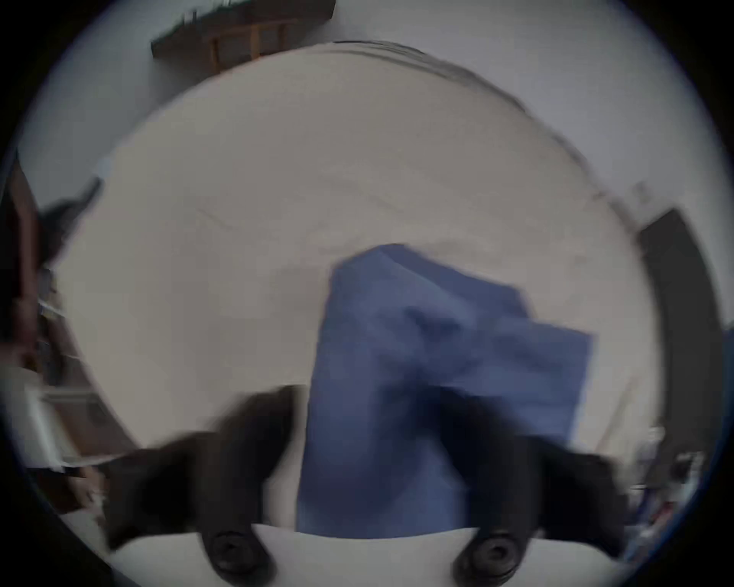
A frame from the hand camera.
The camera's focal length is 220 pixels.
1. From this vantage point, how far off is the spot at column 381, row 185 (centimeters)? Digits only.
20.4
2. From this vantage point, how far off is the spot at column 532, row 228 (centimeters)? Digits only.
24.0
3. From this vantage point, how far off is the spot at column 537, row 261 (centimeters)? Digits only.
22.0
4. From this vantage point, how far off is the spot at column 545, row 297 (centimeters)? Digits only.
20.2
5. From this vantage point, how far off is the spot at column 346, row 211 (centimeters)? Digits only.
18.7
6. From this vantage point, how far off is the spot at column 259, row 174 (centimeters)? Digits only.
18.5
